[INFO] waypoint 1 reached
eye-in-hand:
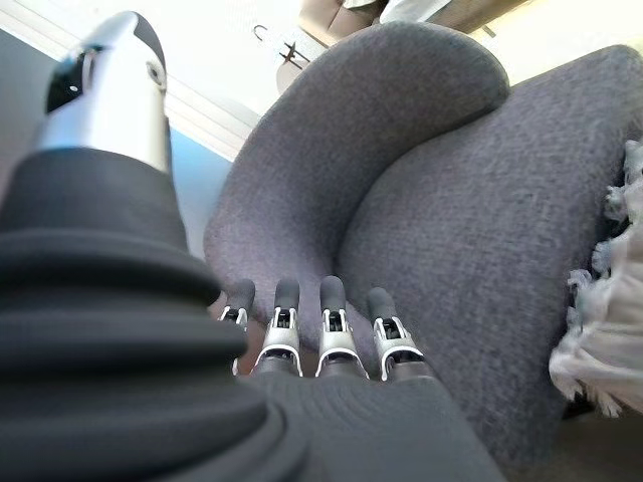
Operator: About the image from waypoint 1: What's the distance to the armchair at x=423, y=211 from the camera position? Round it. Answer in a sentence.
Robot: The depth is 63 cm.
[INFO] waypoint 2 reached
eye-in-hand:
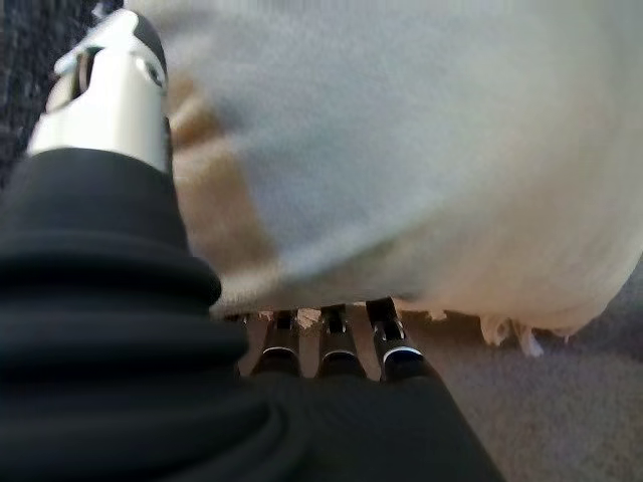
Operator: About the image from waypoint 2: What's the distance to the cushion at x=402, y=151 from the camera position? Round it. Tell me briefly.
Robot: About 10 cm.
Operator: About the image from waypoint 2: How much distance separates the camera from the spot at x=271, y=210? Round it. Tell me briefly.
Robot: About 10 cm from the camera.
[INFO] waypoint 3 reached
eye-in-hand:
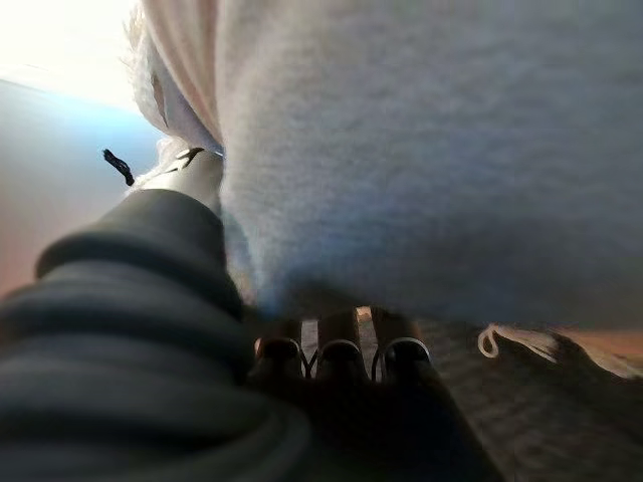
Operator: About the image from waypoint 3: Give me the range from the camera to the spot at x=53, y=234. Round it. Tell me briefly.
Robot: 49 cm, roughly.
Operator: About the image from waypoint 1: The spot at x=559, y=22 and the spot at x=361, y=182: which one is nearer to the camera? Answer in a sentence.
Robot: It looks like the spot at x=361, y=182 is nearer.
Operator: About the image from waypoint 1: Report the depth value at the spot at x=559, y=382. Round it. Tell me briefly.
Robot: 36 cm from the camera.
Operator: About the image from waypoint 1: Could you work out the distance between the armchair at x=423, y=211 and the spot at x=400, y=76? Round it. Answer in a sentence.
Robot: That's roughly 30 cm.
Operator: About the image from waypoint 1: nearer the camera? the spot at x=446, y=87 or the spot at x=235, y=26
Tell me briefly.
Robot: The spot at x=446, y=87, I think.
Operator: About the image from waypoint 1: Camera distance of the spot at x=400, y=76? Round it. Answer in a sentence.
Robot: The depth is 69 cm.
